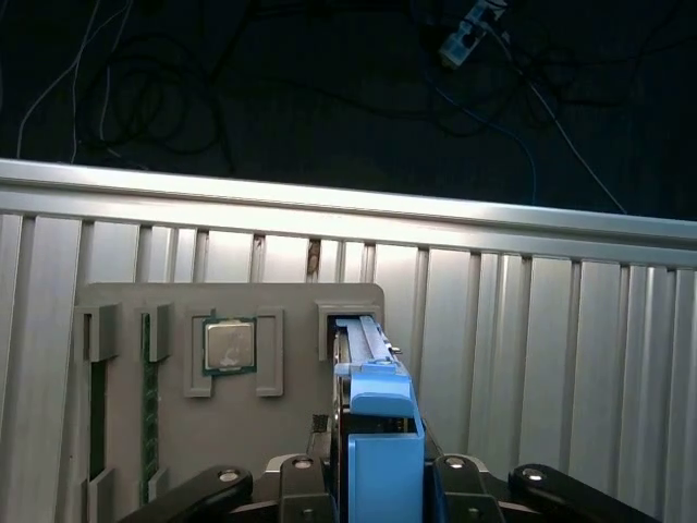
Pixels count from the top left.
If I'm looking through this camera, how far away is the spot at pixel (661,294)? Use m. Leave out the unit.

0.334

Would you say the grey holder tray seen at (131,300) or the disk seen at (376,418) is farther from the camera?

grey holder tray

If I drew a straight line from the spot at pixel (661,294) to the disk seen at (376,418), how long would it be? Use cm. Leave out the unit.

32.0

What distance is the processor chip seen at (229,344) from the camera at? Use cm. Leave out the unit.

29.1

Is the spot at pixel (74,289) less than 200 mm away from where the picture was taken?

no

